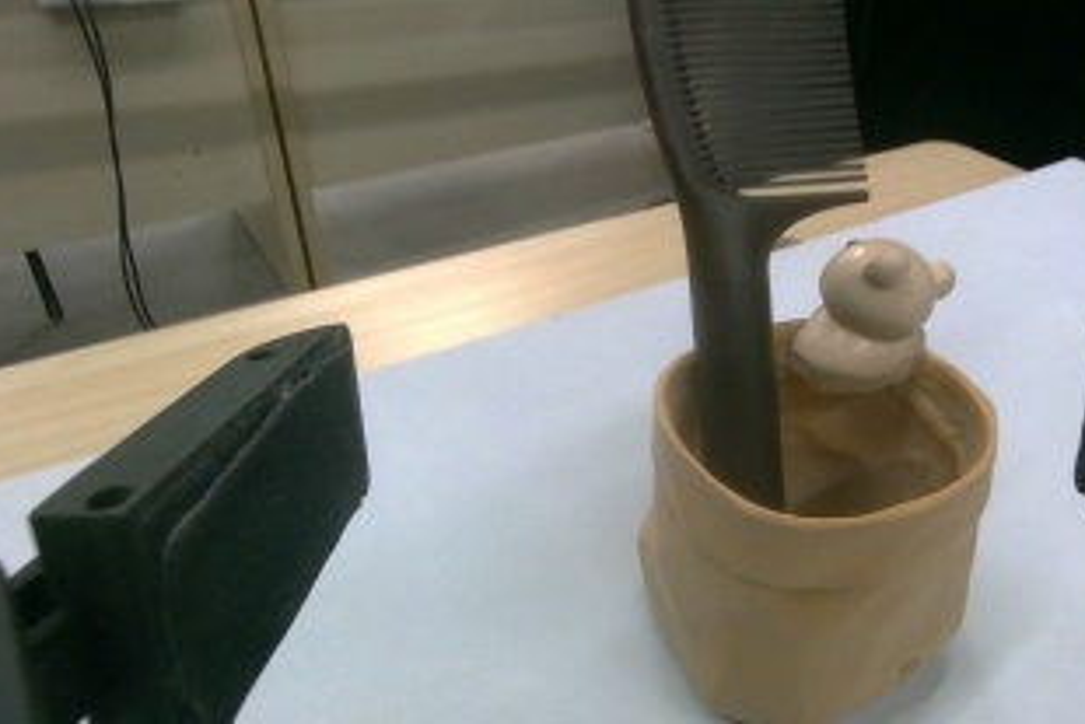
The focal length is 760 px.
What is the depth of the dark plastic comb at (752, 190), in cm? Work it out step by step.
Actual size ≈ 4.5 cm
Edges: (676, 199), (863, 178)
Size in pixels = √((863 - 676)² + (199 - 178)²) = 188 px
Depth = focal length · actual size / size in pixels = 760 · 4.5 / 188 = 18.2 cm
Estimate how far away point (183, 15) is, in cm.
106.8
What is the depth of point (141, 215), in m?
1.158
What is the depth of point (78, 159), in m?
1.068
